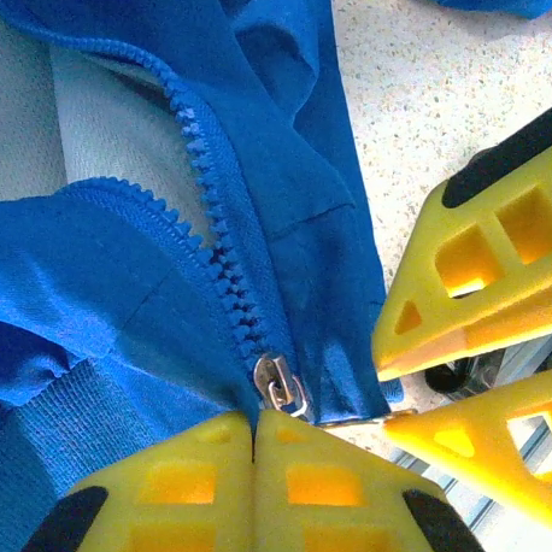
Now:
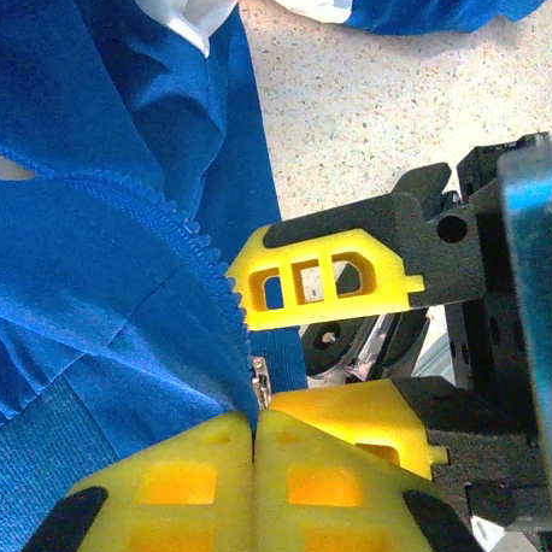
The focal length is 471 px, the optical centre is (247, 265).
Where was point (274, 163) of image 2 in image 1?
[351, 126]
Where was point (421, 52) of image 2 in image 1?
[486, 33]
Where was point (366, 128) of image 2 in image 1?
[438, 103]
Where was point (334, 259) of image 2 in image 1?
moved
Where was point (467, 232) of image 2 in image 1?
moved
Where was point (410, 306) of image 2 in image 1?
moved
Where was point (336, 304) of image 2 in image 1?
moved
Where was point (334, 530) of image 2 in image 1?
on the gripper
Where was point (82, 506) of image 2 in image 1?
on the gripper
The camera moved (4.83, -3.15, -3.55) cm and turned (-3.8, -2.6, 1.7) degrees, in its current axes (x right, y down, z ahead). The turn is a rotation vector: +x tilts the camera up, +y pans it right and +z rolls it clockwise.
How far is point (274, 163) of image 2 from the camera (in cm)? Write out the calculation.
In image 1: (351, 126)
Lens distortion: small
Corrected for the turn = (351, 126) rotated by (3.8, 2.6, -1.7) degrees = (371, 86)
Shift in x = 371 - 274 = 97 px
Pixels from centre = 371 - 247 = 124 px
Depth = (focal length * move right - pixels from centre * move ahead) / shift = (471 * 4.83 - 124 * (-3.55)) / 97 = (2274.93 - (-440.2)) / 97 = 2715.13 / 97 = 28.0 cm
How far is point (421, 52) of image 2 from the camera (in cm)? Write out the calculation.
In image 1: (486, 33)
Lens distortion: small
Corrected for the turn = (486, 33) rotated by (3.8, 2.6, -1.7) degrees = (515, -22)
Shift in x = 515 - 421 = 94 px
Pixels from centre = 515 - 247 = 268 px
Depth = (focal length * move right - pixels from centre * move ahead) / shift = (471 * 4.83 - 268 * (-3.55)) / 94 = (2274.93 - (-951.4)) / 94 = 3226.33 / 94 = 34.3 cm
